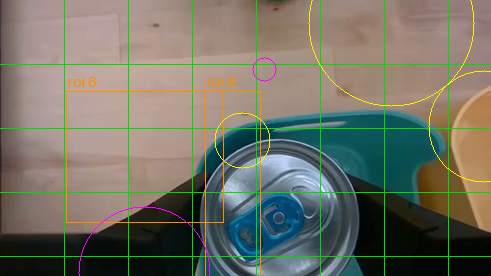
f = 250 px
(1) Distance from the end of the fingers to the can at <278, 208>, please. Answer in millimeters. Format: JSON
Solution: {"result_mm": 29}
